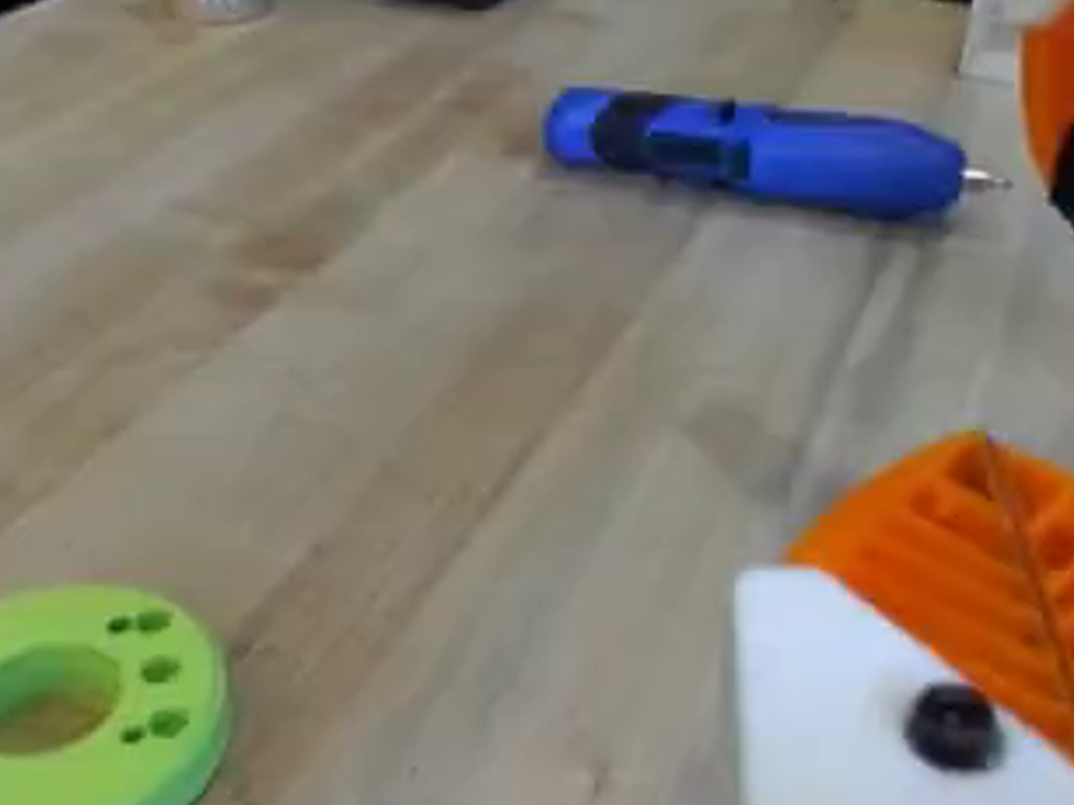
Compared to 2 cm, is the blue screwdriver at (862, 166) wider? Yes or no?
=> yes
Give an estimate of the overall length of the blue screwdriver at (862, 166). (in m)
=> 0.232
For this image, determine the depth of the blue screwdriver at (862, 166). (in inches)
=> 23.5
